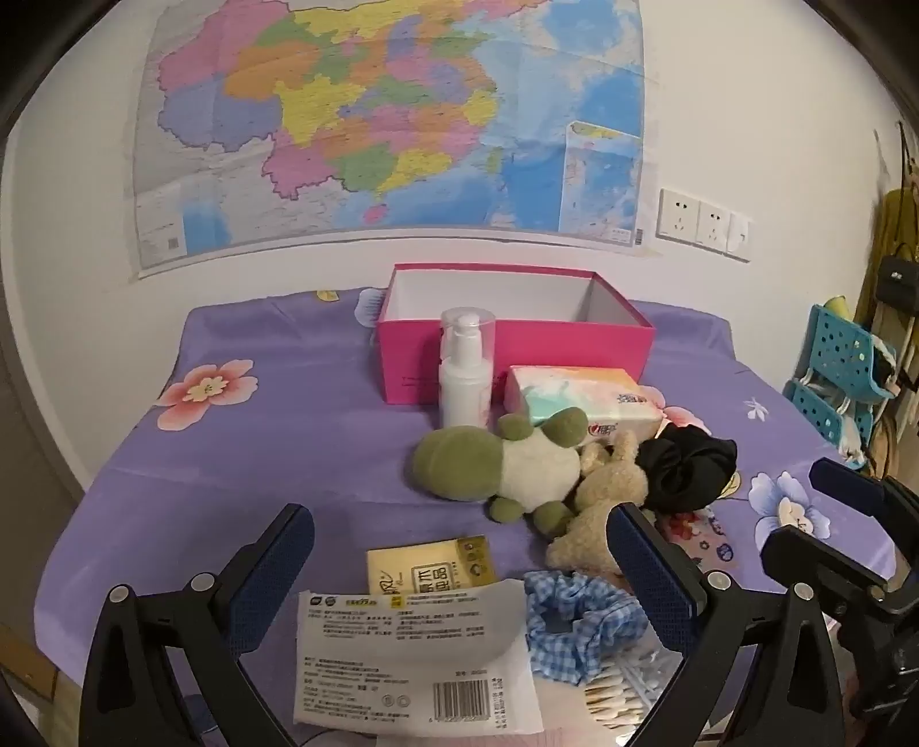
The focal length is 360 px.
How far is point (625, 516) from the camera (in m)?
0.10
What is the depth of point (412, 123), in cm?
37.8
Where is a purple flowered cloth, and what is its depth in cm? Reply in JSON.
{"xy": [259, 460], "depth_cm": 27.9}
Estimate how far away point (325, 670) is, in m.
0.13
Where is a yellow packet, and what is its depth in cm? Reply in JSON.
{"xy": [431, 566], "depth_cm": 18.6}
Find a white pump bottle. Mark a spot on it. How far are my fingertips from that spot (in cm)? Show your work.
Where the fingertips would meet: pixel (459, 497), depth ≈ 13.1 cm
White pump bottle: pixel (467, 368), depth ≈ 27.5 cm
Forward = object depth - fingertip depth = 27.5 - 13.1 = 14.4 cm
Right of the fingertips ≈ 0.5 cm
Down from the fingertips ≈ -6.3 cm
Distance = √(forward² + right² + down²) = √(14.4² + 0.5² + (-6.3)²) = 15.7 cm
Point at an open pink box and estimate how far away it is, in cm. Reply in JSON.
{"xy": [517, 339], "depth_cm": 32.4}
